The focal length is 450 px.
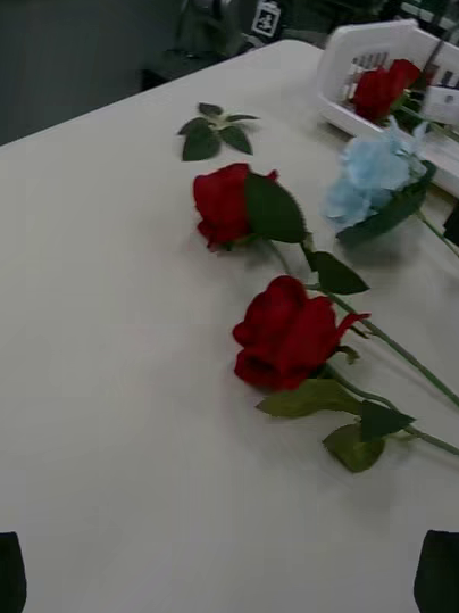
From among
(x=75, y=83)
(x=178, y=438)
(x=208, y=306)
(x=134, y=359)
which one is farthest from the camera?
(x=75, y=83)

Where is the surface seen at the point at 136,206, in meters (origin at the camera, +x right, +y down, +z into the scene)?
(-0.092, -0.099, 0.446)

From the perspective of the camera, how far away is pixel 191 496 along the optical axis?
26.3 cm

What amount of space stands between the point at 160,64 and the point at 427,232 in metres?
2.098

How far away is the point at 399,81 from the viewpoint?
2.211 ft

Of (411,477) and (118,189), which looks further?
(118,189)

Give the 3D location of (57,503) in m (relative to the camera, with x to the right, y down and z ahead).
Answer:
(-0.097, 0.111, 0.243)

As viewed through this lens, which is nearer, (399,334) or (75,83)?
(399,334)

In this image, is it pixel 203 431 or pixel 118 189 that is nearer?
pixel 203 431

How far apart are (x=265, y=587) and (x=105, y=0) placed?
155.77 inches

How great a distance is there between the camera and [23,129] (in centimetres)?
196.2

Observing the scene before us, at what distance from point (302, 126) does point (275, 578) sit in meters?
0.600

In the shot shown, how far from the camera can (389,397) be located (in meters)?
0.351

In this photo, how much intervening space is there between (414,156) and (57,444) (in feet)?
1.463

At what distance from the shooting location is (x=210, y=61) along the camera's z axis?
7.564 ft

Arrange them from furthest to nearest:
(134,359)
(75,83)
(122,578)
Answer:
(75,83), (134,359), (122,578)

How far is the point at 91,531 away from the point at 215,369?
13.8 centimetres

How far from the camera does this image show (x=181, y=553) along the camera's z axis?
0.788 ft

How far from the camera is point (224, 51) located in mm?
2086

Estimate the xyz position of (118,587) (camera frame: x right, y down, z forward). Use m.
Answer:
(-0.057, 0.146, 0.223)

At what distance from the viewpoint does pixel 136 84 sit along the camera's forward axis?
2.467 meters

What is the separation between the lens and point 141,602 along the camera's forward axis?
22.0 centimetres

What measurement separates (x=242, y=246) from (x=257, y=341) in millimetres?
162
